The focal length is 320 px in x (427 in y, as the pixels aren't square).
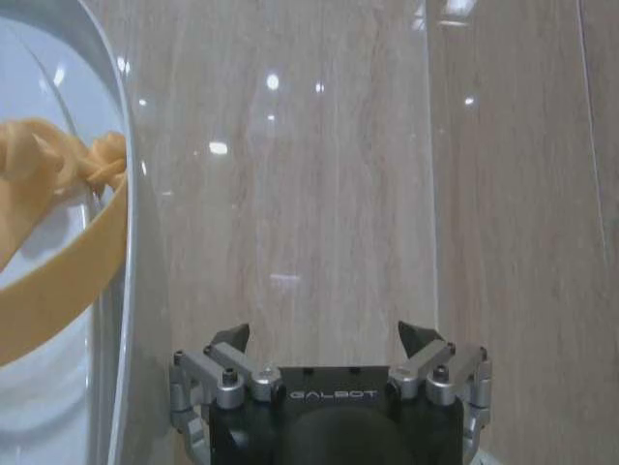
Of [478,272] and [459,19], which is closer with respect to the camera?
[478,272]

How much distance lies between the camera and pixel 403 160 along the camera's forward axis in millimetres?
560

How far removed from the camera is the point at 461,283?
496mm

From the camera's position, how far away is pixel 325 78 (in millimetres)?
562

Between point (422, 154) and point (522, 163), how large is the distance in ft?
0.518

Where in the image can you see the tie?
(73,279)

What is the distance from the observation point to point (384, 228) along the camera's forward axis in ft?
1.788

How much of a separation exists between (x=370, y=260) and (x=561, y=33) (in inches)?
13.58

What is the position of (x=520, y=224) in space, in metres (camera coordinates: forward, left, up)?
(0.460, -0.311, 0.015)

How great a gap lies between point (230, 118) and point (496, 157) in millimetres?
440

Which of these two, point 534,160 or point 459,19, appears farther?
point 459,19

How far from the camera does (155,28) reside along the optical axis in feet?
1.748

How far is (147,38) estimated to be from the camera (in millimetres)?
527

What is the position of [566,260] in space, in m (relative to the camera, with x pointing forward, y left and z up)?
(0.390, -0.323, -0.021)

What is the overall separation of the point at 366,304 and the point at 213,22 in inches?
18.05

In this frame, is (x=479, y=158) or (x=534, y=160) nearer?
(x=534, y=160)

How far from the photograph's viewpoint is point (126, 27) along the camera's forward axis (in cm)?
52.5

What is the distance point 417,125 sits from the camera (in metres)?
0.569
